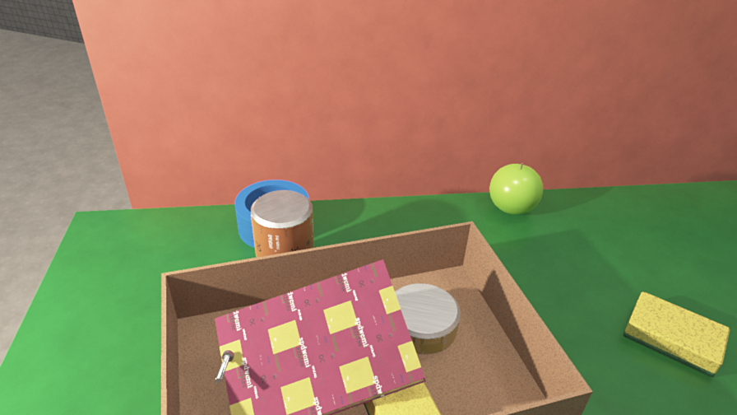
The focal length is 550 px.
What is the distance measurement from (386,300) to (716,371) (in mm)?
382

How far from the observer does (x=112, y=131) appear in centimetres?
101.0

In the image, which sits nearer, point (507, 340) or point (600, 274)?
point (507, 340)

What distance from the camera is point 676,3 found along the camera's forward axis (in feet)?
3.272

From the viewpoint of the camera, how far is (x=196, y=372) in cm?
59.3

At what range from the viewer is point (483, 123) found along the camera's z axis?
1.099 m

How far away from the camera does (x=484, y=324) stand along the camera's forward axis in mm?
660

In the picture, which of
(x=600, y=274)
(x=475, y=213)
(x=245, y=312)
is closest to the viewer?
(x=245, y=312)

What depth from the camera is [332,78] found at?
1.002 m

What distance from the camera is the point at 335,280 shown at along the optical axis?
573 mm

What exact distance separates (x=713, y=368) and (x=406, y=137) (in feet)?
2.166

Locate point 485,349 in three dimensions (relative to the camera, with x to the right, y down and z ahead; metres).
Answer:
(0.135, 0.164, 0.631)

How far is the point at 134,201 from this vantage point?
1108 mm

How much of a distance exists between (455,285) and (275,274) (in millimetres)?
233

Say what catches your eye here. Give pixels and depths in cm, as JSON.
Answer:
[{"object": "bolt", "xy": [226, 359], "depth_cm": 53.7}, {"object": "can", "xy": [428, 316], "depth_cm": 62.1}, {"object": "book", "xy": [319, 347], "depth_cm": 54.2}, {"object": "sponge", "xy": [678, 333], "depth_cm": 62.9}]

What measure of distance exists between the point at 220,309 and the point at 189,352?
0.065 metres

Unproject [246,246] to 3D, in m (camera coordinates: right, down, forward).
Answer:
(-0.170, 0.054, 0.763)

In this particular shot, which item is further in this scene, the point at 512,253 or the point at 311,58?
the point at 311,58
